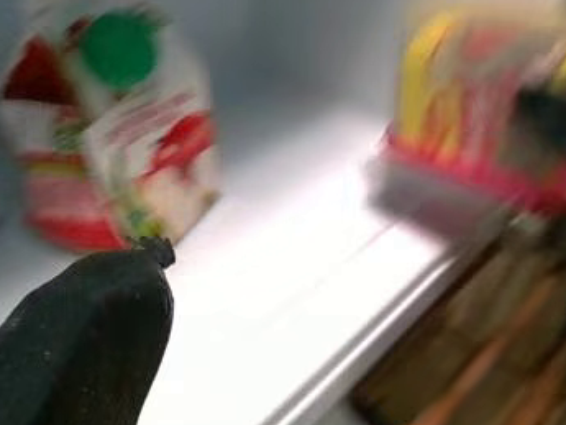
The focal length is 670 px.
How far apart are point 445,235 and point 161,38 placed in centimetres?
17.2

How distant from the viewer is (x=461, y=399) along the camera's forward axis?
1.029 feet

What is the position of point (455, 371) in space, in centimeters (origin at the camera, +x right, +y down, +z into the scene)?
(8.5, 7.8, 32.4)

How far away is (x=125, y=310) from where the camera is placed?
0.082 meters

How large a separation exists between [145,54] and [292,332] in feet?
0.440

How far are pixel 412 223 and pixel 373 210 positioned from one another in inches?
0.86

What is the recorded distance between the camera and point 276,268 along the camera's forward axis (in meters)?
0.317

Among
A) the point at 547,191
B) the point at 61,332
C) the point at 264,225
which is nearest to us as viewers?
the point at 61,332

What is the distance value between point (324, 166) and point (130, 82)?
13.2cm

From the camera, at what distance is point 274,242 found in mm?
330

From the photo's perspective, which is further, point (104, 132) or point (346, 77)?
point (346, 77)

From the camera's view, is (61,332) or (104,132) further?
(104,132)

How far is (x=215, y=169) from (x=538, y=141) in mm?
161

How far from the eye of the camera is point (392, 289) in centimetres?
31.7

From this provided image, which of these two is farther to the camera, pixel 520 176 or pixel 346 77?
pixel 346 77

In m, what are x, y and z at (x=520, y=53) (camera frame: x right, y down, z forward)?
(0.091, -0.061, 0.251)

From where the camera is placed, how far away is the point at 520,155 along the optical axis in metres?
0.265

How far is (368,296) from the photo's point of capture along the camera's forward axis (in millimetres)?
312

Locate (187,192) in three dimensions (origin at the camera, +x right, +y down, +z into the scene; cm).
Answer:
(-4.5, -0.9, 32.8)

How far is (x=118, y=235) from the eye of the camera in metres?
0.295

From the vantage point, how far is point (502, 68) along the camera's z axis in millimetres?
257

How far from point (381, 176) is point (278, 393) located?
0.504ft

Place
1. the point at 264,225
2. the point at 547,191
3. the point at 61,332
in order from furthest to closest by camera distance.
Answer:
the point at 264,225 > the point at 547,191 > the point at 61,332
